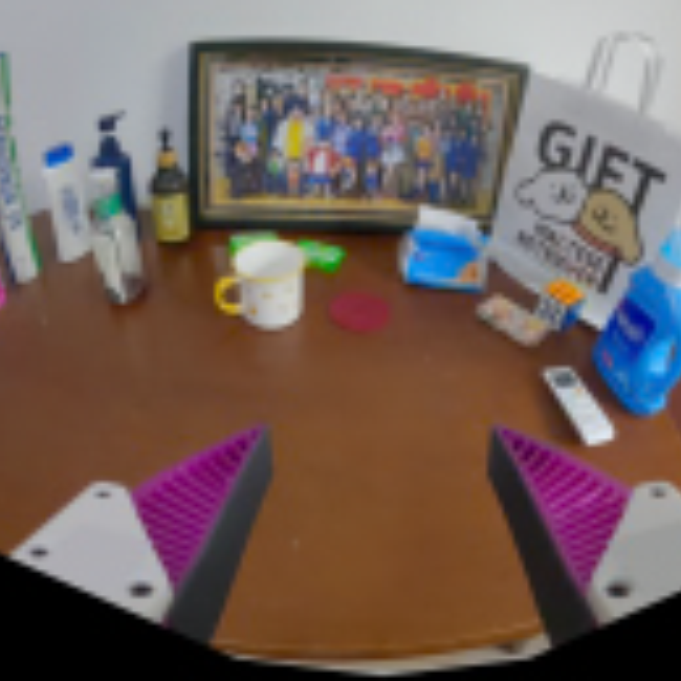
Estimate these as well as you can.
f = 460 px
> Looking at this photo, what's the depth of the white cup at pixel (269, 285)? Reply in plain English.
57.2 centimeters.
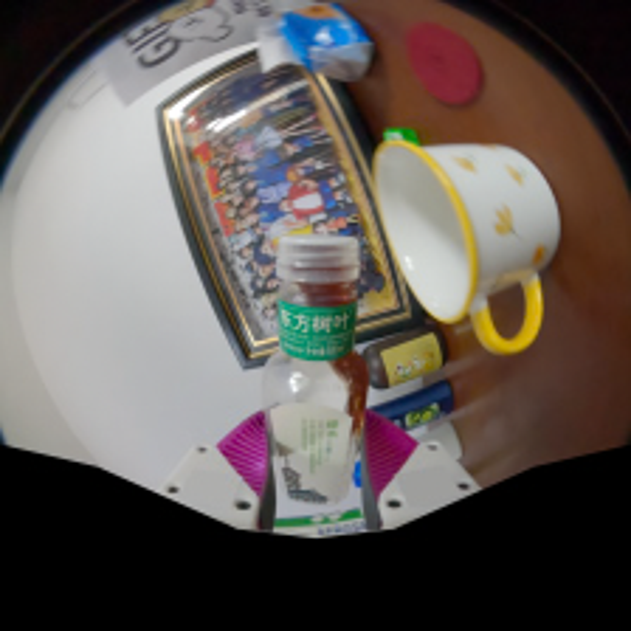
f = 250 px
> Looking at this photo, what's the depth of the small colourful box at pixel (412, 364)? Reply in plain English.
32.4 centimeters.
